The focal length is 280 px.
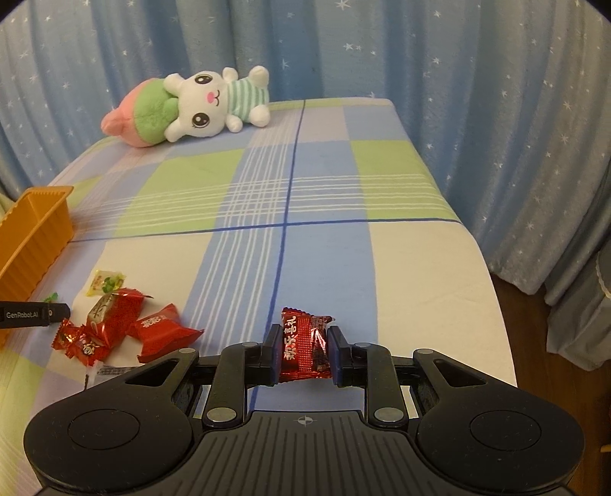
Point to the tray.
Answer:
[34,237]

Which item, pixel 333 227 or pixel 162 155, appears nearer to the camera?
pixel 333 227

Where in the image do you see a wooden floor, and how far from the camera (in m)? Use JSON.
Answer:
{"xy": [527, 305], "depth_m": 0.943}

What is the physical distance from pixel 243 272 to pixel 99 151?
62.3cm

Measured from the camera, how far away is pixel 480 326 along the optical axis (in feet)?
0.56

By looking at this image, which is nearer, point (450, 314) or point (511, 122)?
point (450, 314)

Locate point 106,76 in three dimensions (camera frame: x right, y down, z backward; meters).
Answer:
(-0.541, -0.512, -0.508)

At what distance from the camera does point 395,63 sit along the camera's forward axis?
1.632 feet

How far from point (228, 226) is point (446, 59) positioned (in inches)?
25.43

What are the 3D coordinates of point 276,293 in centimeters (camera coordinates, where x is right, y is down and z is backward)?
(-2.1, 2.2, -21.3)

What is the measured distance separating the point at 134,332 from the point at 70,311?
0.12m

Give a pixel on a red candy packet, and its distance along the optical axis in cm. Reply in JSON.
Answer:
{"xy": [306, 343], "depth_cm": 13.3}

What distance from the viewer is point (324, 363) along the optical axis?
128mm

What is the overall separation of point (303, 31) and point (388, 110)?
0.29 meters

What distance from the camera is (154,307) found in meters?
0.22

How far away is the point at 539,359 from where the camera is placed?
2.575ft

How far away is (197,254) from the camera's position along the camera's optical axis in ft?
0.82

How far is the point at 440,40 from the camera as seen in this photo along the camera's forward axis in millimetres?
453

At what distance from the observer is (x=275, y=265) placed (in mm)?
231

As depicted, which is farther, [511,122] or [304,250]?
[511,122]
